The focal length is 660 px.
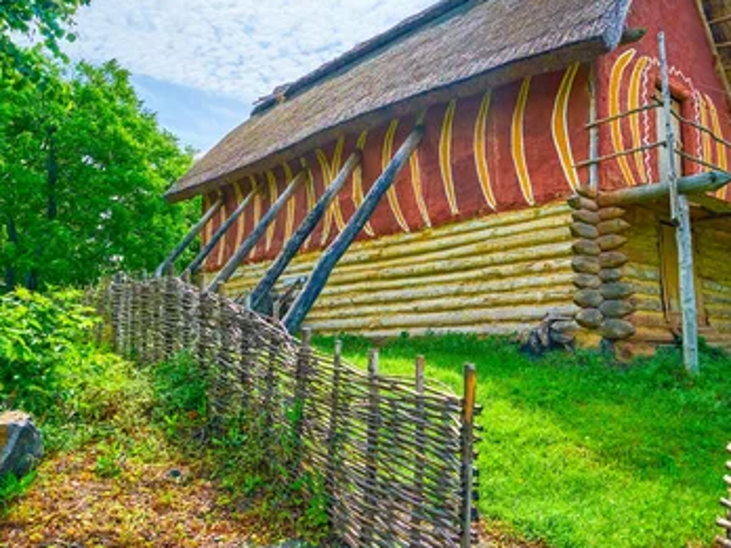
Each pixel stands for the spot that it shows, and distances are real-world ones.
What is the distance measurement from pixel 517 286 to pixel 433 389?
20.5 ft

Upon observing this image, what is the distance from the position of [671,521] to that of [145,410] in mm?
5435

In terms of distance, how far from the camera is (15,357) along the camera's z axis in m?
7.11

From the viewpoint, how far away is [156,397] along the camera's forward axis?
7712 millimetres

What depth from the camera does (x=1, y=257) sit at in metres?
23.0

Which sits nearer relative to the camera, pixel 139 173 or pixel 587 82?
pixel 587 82

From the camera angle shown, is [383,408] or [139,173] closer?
[383,408]

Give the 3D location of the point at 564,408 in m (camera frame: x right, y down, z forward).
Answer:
(2.18, 1.47, 7.11)

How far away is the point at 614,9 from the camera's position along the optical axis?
8.36 meters

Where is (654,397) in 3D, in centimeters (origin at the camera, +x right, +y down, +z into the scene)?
(346, 149, 763)

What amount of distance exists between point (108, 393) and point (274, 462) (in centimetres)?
276

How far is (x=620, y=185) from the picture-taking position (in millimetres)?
9861

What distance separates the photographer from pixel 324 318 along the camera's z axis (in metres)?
13.9

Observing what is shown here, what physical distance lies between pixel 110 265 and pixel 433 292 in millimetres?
16479

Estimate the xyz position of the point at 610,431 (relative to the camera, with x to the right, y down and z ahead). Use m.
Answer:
(2.45, 1.58, 6.45)

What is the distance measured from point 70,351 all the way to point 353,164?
6.54 m

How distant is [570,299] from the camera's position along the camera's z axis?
924 cm

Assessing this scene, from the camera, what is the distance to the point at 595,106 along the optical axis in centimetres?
957

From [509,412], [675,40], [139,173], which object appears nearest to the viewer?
[509,412]

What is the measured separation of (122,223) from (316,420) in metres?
20.6

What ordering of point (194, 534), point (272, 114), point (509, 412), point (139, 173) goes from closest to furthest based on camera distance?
1. point (194, 534)
2. point (509, 412)
3. point (272, 114)
4. point (139, 173)

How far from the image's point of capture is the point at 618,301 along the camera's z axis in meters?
9.21

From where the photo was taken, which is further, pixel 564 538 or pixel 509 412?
pixel 509 412
